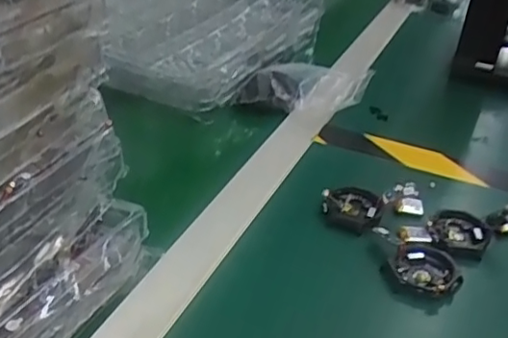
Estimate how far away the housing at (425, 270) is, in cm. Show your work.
Opposite edges: (389, 258), (460, 287)
Actual size: about 5.7 cm
Apparent size = sqrt((460 - 389)^2 + (287 - 258)^2) = 77 px
Focal length: about 600 px
Distance from the camera = focal length * actual size / apparent size = 600 * 5.7 / 77 = 44.4 cm
